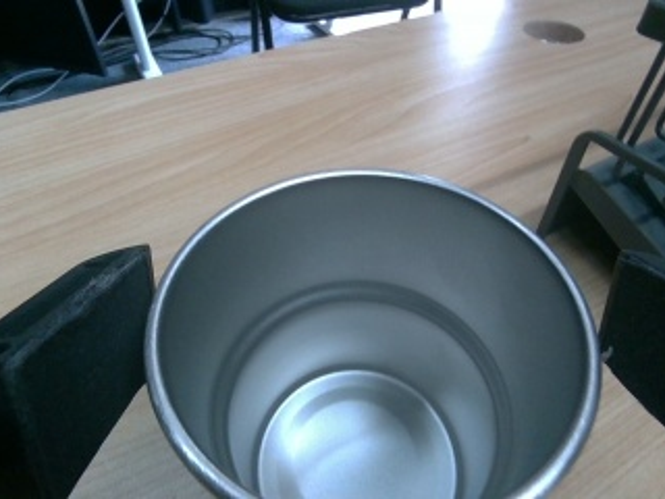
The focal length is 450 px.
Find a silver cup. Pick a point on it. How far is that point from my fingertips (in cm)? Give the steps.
Where the fingertips would meet: pixel (375, 279), depth ≈ 11.4 cm
Silver cup: pixel (370, 352), depth ≈ 12.7 cm
Forward = object depth - fingertip depth = 12.7 - 11.4 = 1.3 cm
Right of the fingertips ≈ 0.0 cm
Down from the fingertips ≈ 2.1 cm
Total distance = sqrt(forward^2 + right^2 + down^2) = sqrt(1.3^2 + 0.0^2 + 2.1^2) = 2.5 cm
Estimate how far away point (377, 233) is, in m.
0.107
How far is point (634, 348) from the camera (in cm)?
8.0
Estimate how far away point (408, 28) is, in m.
0.386
